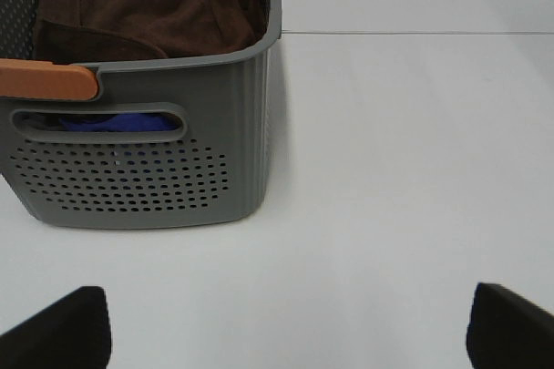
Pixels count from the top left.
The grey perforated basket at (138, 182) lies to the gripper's left.
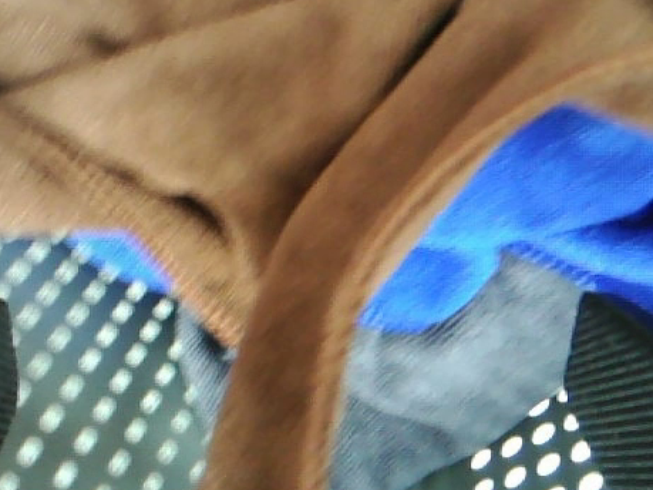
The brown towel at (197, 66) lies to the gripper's left.
